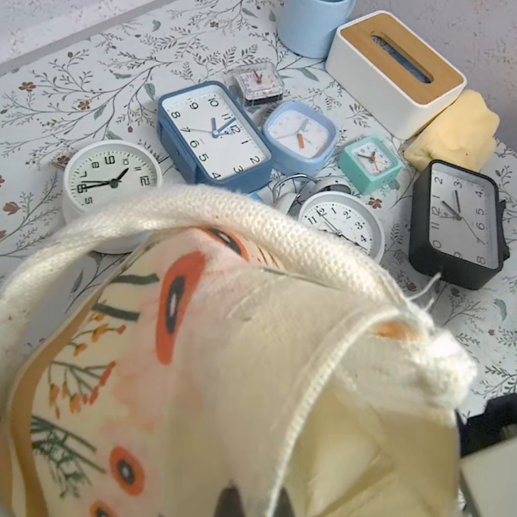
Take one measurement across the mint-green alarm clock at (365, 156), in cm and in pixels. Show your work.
Real span ≈ 7.0 cm
Edge pixels: (353, 142), (387, 184)
Span in pixels = √((387 - 353)² + (184 - 142)²) = 54 px
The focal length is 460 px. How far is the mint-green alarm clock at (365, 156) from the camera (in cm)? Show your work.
Depth = focal length × real span / span in pixels = 460 × 7.0 / 54 = 59.6 cm
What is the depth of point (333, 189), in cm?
51.9
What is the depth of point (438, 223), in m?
0.555
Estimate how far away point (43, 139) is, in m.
0.538
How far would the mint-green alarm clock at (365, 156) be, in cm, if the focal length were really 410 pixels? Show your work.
Depth = focal length × real span / span in pixels = 410 × 7.0 / 54 = 53.1 cm
